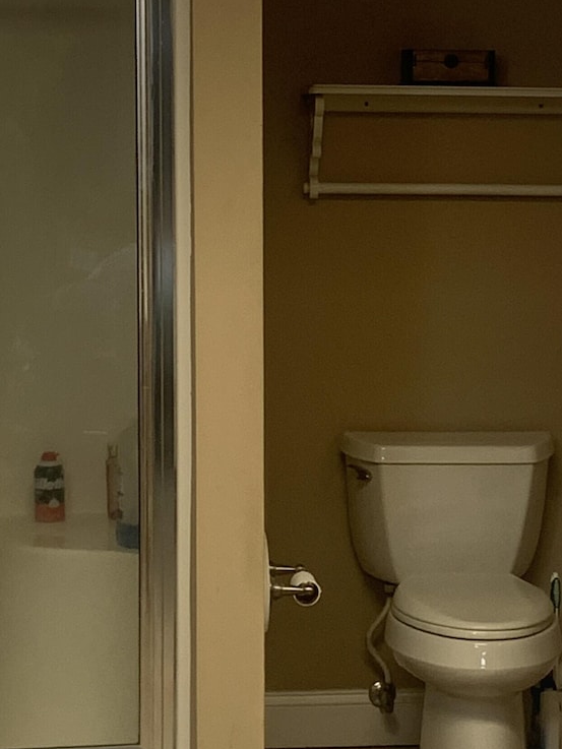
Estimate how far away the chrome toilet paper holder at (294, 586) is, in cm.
193.3
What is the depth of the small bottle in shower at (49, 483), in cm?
235.5
